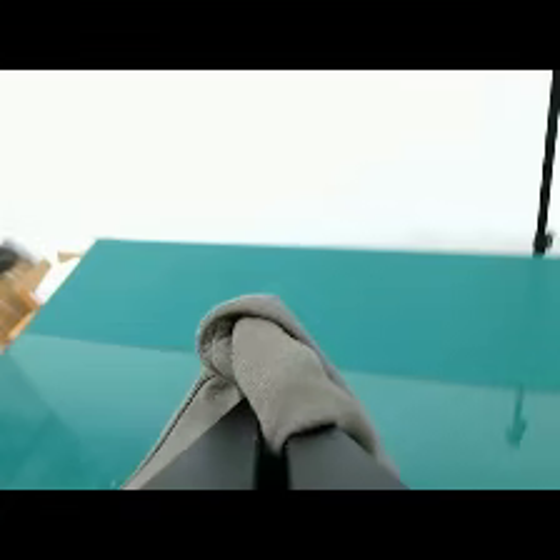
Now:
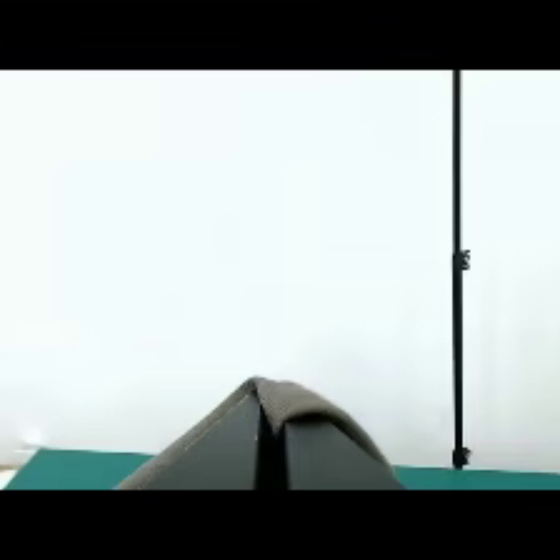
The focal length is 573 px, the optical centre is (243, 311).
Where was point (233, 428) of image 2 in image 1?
on the gripper
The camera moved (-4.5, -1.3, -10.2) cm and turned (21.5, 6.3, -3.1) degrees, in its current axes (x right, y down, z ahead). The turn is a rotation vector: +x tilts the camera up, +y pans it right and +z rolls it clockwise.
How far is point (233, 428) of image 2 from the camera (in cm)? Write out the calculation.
In image 1: it moves with the camera, so can't triangulate
Depth by eye ≈ 16.6 cm
